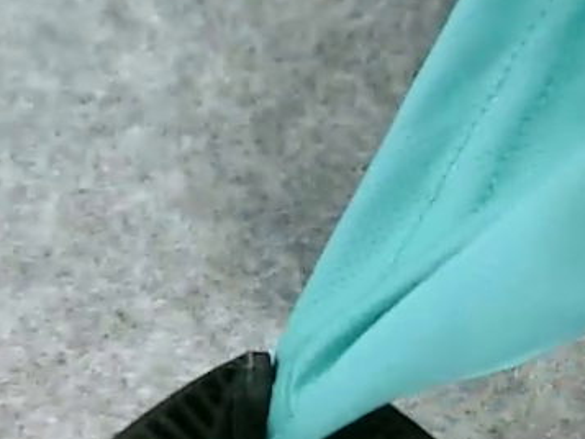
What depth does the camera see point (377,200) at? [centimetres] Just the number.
11.6
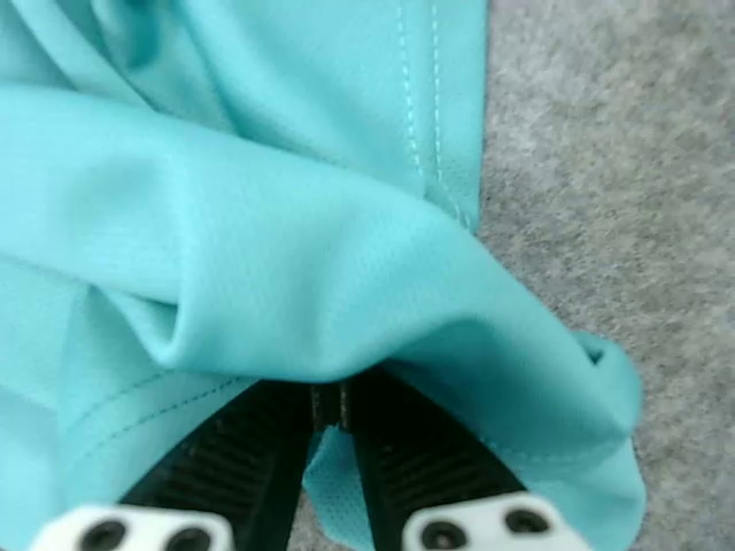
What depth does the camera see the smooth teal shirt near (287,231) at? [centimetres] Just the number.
9.3
